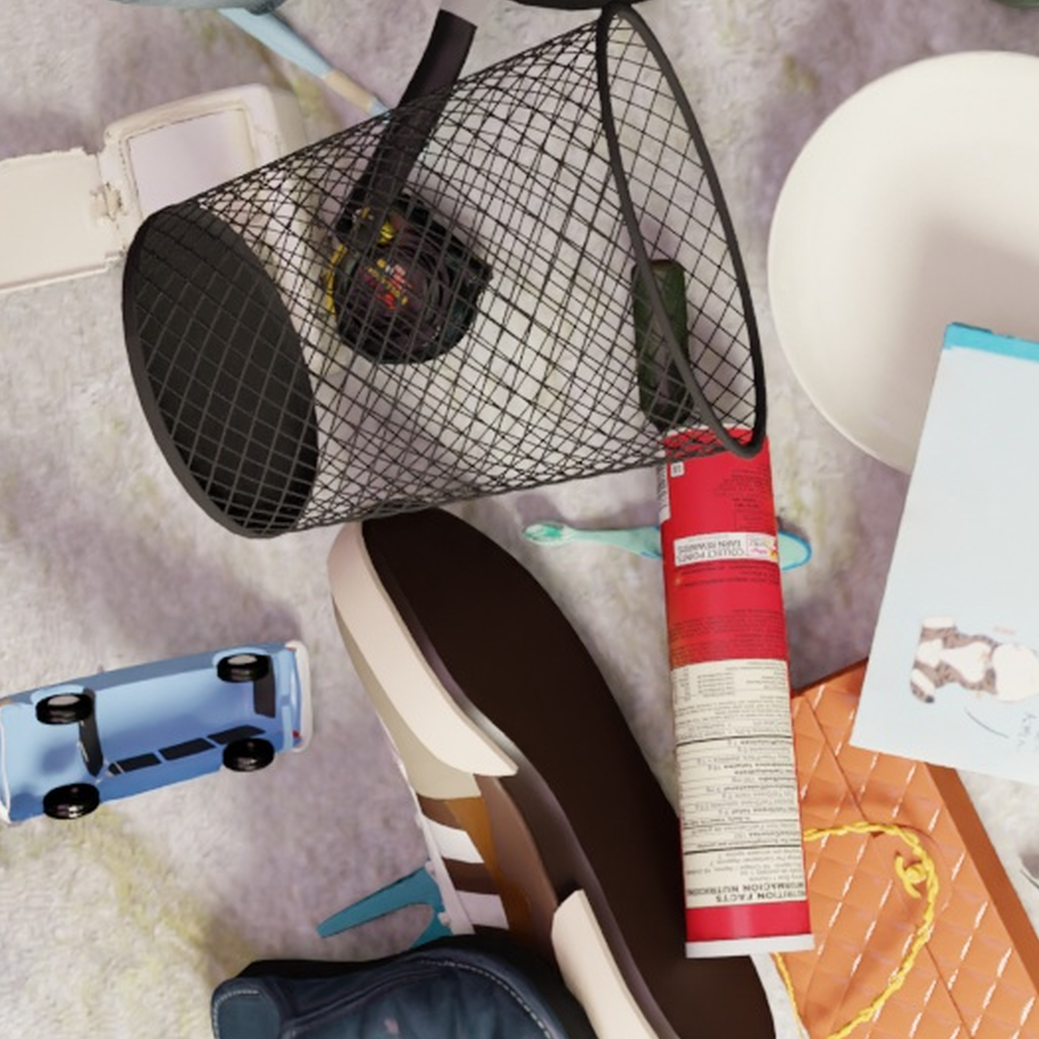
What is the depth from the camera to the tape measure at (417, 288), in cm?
84.0
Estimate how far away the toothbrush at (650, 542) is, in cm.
82.1
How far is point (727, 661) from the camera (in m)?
0.731
